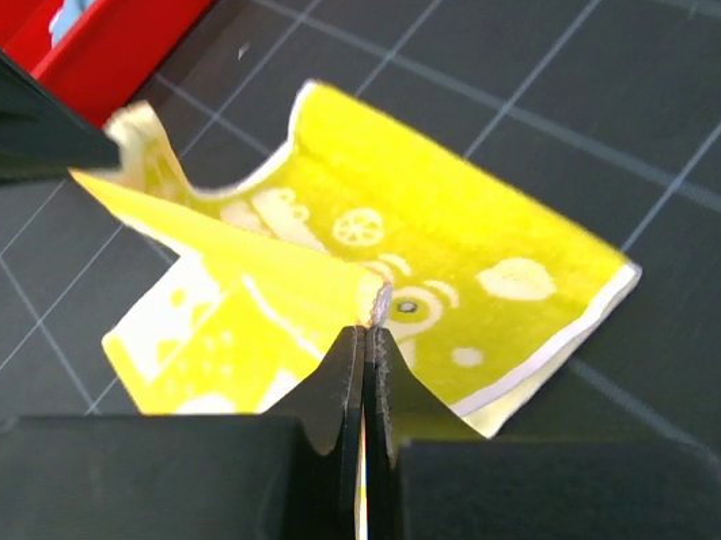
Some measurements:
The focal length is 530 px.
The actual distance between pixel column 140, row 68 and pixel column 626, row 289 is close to forty-four centimetres.
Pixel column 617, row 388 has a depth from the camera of twenty-four centimetres.
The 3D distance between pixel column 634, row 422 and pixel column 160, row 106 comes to forty-four centimetres.
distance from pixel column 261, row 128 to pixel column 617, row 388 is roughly thirty centimetres
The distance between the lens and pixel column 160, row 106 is forty-seven centimetres.
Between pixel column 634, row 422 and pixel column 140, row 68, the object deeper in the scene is pixel column 140, row 68.
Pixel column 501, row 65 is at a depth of thirty-four centimetres.
